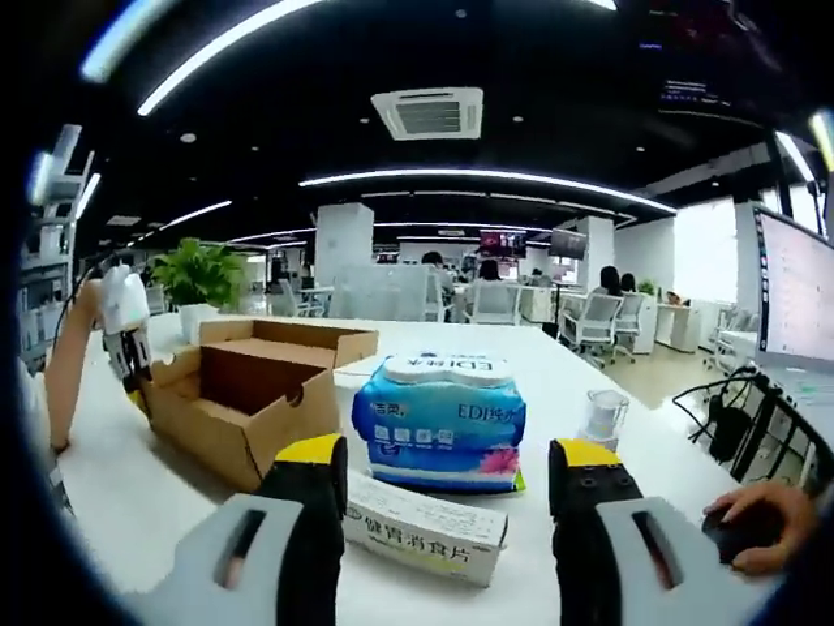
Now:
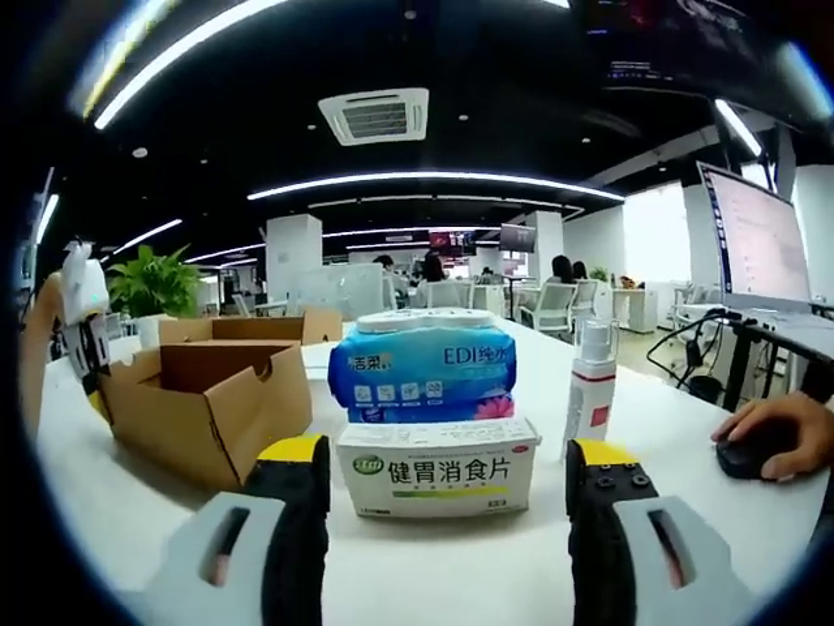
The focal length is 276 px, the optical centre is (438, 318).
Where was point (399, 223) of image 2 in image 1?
[451, 218]
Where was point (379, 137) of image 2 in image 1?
[433, 134]
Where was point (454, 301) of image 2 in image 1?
[501, 302]
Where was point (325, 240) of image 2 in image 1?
[376, 229]
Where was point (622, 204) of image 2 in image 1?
[674, 216]
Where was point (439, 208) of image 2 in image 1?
[492, 205]
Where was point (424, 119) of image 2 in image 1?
[478, 118]
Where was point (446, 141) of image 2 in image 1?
[499, 142]
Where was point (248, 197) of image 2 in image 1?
[299, 184]
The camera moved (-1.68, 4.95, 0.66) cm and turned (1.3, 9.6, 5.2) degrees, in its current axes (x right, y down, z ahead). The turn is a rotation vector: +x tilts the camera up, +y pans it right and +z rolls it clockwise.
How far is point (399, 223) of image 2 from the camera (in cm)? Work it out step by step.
In image 1: (451, 218)
Lens distortion: small
Without the rotation = (451, 218) rotated by (-1.3, -9.6, -5.2) degrees = (396, 226)
Parallax in x = 396 − 399 = -3 px, too small to triangulate
Estimated depth ≈ 490.5 cm
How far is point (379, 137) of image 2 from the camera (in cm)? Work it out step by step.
In image 1: (433, 134)
Lens distortion: too large to triangulate
Estimated depth ≈ 241.7 cm
